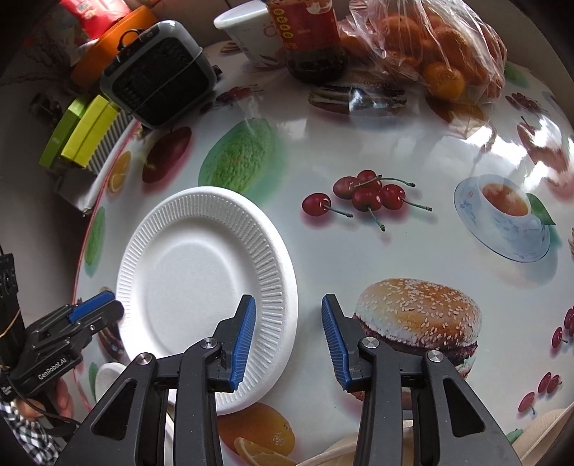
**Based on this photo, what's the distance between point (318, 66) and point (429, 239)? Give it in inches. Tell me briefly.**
I get 7.4 inches.

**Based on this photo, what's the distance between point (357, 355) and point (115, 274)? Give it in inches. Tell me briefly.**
I get 10.4 inches.

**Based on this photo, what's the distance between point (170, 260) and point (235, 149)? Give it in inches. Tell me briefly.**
I get 4.5 inches.

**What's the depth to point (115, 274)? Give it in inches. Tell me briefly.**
That's 8.0 inches.

